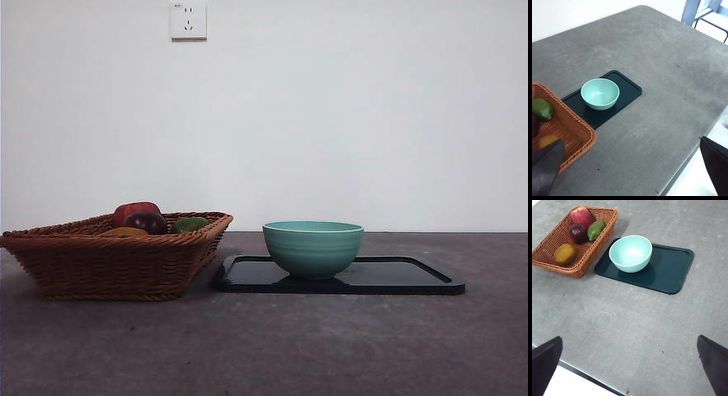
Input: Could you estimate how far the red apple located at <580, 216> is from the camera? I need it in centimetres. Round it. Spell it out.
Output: sixty-two centimetres
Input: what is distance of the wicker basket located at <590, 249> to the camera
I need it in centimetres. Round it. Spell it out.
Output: fifty-four centimetres
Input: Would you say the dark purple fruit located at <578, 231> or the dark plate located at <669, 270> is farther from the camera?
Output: the dark purple fruit
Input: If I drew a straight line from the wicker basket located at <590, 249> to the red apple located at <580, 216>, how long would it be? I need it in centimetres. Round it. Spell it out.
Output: sixteen centimetres
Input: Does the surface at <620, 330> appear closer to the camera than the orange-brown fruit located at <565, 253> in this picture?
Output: yep
